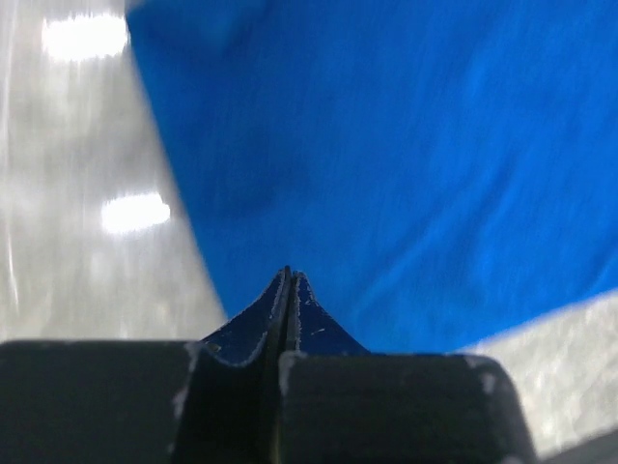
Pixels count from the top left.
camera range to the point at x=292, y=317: 9.6 centimetres
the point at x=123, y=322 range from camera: 19.8 centimetres
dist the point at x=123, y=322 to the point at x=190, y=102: 11.9 centimetres
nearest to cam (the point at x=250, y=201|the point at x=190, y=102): the point at x=190, y=102
